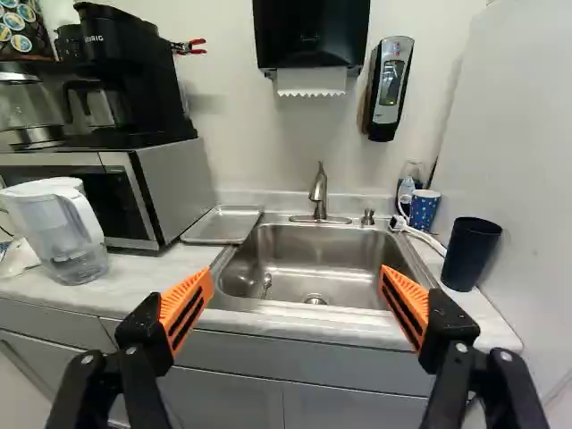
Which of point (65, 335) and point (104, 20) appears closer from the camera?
point (104, 20)

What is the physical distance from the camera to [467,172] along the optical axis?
596 mm

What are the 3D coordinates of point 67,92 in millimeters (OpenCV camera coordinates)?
(-632, -363, 567)

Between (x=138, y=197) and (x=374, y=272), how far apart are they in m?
0.830

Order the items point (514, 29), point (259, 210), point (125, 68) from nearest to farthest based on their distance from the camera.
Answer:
point (514, 29)
point (125, 68)
point (259, 210)

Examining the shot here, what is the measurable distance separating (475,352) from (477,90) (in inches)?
29.57

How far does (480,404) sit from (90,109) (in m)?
1.314

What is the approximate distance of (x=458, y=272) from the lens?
503 mm

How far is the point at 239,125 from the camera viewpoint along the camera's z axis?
0.859 metres

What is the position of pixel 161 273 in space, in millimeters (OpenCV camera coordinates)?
(-374, 143, 596)

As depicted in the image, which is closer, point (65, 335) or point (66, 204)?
point (66, 204)

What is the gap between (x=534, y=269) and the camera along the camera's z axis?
1.256ft

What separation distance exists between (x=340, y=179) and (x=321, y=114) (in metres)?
0.264

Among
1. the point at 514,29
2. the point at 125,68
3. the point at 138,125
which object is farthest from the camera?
the point at 138,125

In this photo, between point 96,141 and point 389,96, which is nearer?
point 96,141

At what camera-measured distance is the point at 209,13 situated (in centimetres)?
70.4

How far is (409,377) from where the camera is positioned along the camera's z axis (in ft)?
1.564

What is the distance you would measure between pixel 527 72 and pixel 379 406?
833 millimetres

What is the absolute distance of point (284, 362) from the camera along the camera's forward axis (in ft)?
1.624

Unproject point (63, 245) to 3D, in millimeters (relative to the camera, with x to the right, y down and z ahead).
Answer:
(-569, 55, 510)

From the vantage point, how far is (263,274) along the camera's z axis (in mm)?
862

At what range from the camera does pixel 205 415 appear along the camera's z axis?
0.670m

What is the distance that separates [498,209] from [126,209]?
95.2 centimetres
